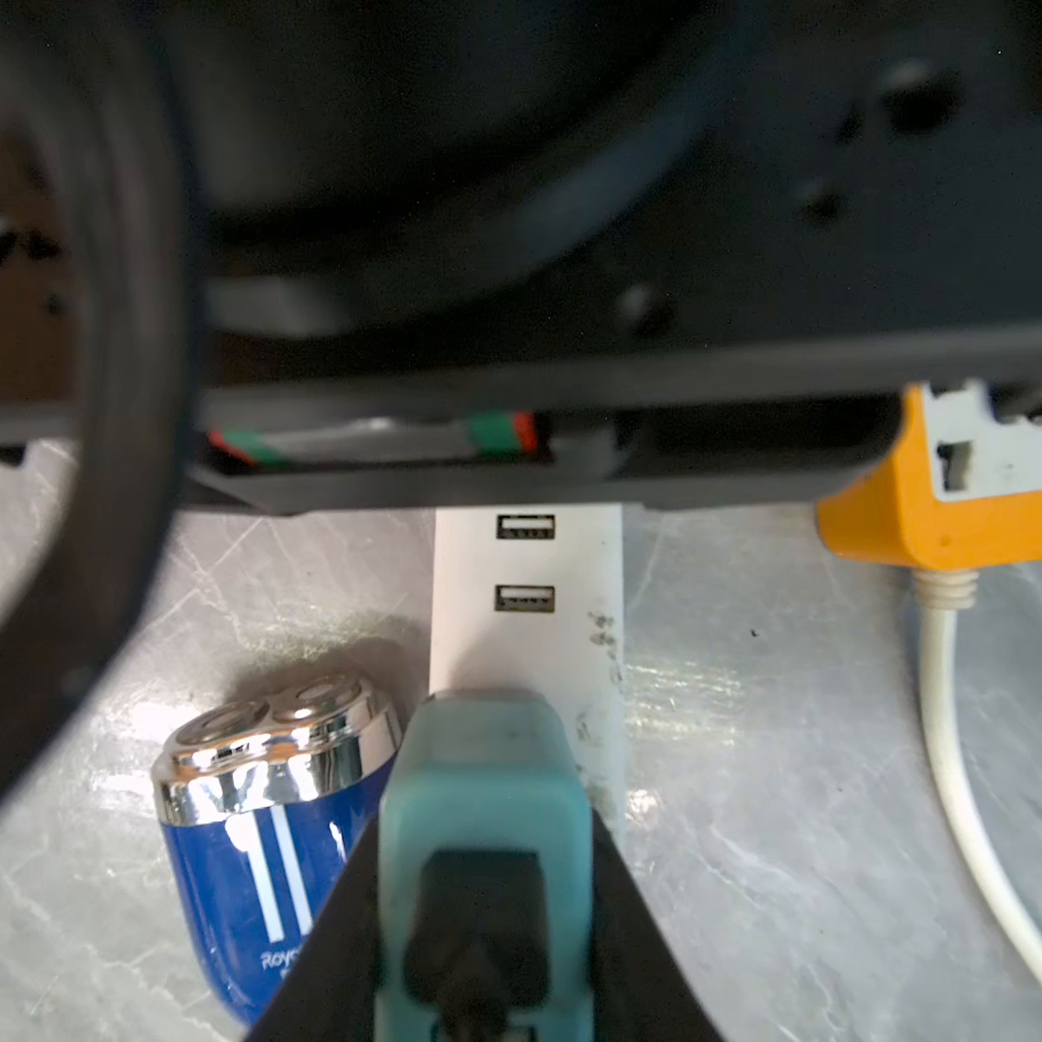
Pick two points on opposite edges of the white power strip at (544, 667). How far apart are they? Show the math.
Actual span ≈ 4.1 cm
Edge pixels: (429, 670), (623, 666)
Span in the image = √((623 − 429)² + (670 − 666)²) = 194 px
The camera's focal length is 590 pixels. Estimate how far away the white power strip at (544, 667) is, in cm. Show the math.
Distance = focal length × actual span ÷ span in the image = 590 × 4.1 ÷ 194 = 12.5 cm
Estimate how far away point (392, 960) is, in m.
0.072
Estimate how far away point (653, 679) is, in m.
0.159
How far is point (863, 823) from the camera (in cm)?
16.0
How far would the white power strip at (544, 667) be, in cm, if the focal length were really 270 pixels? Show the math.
Distance = focal length × actual span ÷ span in the image = 270 × 4.1 ÷ 194 = 5.7 cm
